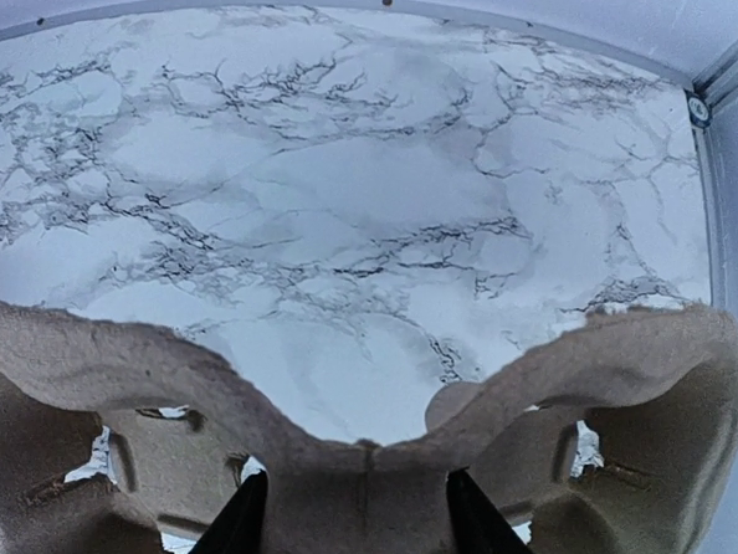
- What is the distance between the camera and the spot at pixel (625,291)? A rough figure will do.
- 27 cm
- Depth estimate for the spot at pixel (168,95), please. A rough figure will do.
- 30 cm
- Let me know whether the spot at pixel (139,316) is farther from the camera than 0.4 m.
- no
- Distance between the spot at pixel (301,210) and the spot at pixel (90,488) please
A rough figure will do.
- 21 cm
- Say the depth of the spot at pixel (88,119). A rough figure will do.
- 29 cm
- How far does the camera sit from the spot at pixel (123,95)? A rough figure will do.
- 30 cm
